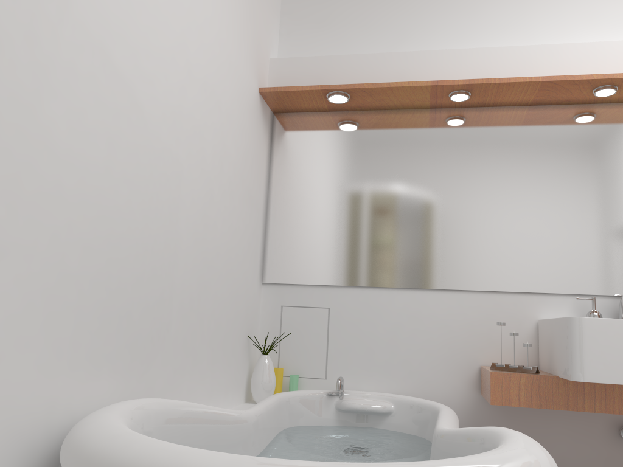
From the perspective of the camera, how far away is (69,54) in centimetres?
119

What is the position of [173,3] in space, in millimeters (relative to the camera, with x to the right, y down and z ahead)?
(-430, -718, 1683)

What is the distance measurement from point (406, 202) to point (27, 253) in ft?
6.03

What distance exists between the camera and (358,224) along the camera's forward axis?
8.60ft

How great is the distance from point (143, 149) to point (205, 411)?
76 centimetres

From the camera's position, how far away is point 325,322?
2.58m

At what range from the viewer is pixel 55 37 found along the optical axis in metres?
1.15

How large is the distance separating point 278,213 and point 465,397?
123 centimetres

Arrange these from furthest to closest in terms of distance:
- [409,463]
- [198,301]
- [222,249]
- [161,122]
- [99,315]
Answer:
1. [222,249]
2. [198,301]
3. [161,122]
4. [99,315]
5. [409,463]

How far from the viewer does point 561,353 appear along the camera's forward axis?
1.97 meters

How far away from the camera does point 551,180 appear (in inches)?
97.6

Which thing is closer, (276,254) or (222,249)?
(222,249)

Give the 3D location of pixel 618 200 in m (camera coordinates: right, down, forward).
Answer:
(1.37, -0.15, 2.41)

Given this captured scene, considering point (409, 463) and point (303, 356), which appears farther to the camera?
point (303, 356)

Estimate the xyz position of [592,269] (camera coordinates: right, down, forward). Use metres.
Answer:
(1.24, 0.16, 2.38)

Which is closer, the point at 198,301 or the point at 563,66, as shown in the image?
the point at 198,301

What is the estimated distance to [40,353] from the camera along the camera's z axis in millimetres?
1119

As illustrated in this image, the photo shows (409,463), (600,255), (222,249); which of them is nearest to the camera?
(409,463)

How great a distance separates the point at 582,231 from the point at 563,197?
0.18m

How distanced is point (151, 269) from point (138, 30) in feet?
2.19

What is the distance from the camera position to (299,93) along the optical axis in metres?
2.55

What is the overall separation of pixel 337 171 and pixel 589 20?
4.58 ft

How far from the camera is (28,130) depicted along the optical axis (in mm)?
1074
